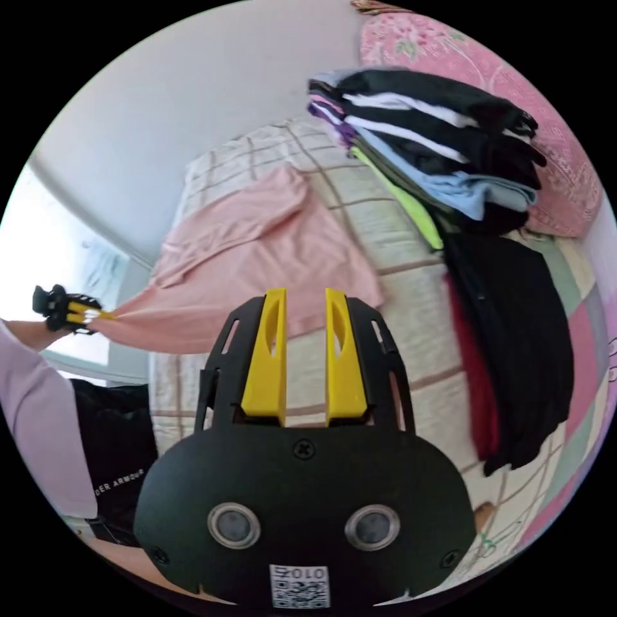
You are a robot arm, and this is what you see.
Find the distance between the surface at (270, 249) and the camera. (in centimetres) 29.8
I need the actual distance from the surface at (181, 262) to the surface at (290, 200), not the on-screen one. (in centimetres) 28.4
What's the 3D distance the surface at (205, 200) to the surface at (210, 216)? (in centimetres) 19.1
Camera distance of the surface at (290, 200)? (in centimetres) 32.1
The surface at (181, 262) or the surface at (301, 395), farther from camera? surface at (181, 262)
